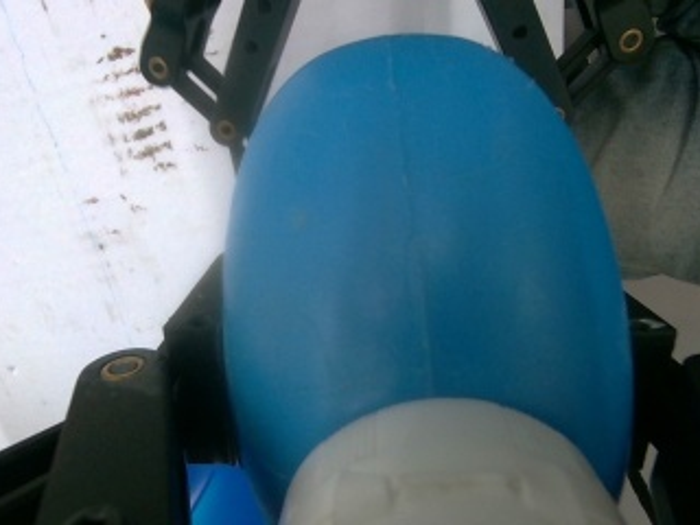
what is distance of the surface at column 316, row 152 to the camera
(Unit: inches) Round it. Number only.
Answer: 3
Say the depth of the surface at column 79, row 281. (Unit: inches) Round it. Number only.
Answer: 13
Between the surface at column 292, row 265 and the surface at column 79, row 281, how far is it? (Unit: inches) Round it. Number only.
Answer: 13
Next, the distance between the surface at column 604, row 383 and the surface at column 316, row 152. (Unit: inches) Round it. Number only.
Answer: 2
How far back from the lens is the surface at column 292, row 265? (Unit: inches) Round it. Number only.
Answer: 3
